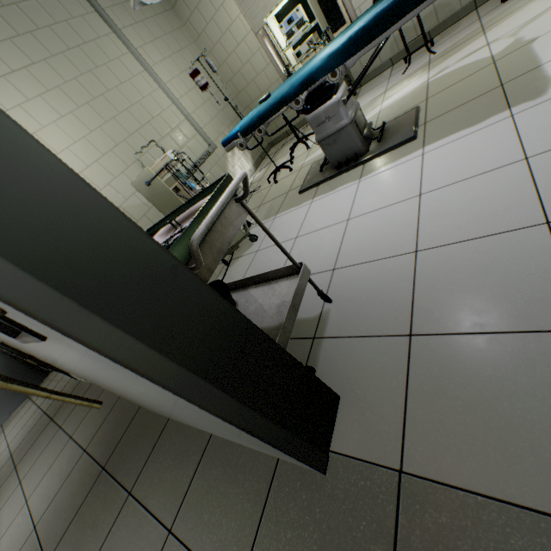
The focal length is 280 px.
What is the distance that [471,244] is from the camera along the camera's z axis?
127cm

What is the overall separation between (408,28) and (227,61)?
2827 millimetres

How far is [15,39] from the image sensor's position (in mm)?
2832

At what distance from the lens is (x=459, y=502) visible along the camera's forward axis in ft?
2.51

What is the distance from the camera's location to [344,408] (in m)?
1.14

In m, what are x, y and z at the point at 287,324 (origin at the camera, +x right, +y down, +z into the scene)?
(0.05, 0.22, 1.25)

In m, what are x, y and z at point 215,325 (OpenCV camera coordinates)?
(-0.17, 0.14, 0.80)

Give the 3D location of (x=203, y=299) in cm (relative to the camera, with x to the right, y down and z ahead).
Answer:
(-20, 7, 78)

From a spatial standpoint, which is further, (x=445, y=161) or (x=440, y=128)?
(x=440, y=128)

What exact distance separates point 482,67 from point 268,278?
101 inches

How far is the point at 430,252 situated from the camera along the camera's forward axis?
1388 millimetres

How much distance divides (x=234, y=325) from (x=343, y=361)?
0.68 meters

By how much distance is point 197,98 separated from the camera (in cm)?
447

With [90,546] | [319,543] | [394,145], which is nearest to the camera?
[319,543]

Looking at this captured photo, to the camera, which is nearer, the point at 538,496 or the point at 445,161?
the point at 538,496

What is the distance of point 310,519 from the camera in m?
0.96

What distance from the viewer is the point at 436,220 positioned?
1.50 metres

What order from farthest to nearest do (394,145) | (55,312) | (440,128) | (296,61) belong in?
1. (296,61)
2. (394,145)
3. (440,128)
4. (55,312)

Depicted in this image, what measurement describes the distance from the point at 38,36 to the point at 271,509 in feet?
15.5

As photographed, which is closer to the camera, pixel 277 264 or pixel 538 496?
pixel 538 496

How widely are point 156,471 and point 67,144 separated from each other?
333 centimetres

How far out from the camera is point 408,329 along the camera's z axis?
1.19 meters

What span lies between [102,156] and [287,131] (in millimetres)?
3340
